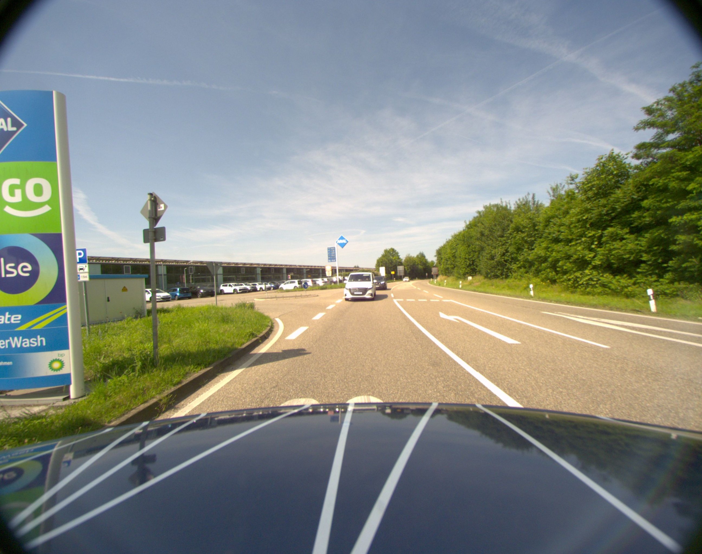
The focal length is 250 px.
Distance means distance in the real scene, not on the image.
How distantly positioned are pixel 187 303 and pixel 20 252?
2524 cm

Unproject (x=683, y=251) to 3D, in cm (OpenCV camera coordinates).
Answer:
(1483, -127, 1106)

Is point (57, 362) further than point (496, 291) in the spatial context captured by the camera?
No

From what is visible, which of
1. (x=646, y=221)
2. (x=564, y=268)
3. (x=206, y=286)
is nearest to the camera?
(x=646, y=221)

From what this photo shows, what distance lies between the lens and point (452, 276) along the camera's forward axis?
159 feet

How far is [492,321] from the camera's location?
29.4 ft

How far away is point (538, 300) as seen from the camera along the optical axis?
1625 centimetres

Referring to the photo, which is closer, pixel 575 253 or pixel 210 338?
pixel 210 338

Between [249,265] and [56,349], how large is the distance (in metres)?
44.4

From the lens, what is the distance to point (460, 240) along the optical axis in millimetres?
40341

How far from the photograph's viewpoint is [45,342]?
117 inches

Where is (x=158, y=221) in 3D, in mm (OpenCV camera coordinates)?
(-3012, -907, 3823)

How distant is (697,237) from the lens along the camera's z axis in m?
10.4

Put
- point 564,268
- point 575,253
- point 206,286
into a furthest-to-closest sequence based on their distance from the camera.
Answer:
1. point 206,286
2. point 564,268
3. point 575,253

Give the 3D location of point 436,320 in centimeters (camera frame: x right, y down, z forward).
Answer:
(308, 150, 905)

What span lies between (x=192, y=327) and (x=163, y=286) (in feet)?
100

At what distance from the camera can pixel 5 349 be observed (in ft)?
9.54

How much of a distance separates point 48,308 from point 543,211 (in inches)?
1193

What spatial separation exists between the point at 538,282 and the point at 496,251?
6842 mm

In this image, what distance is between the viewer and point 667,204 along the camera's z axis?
11.0 m

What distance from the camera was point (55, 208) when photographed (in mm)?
3011

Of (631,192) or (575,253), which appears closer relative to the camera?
(631,192)

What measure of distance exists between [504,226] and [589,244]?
1103 centimetres
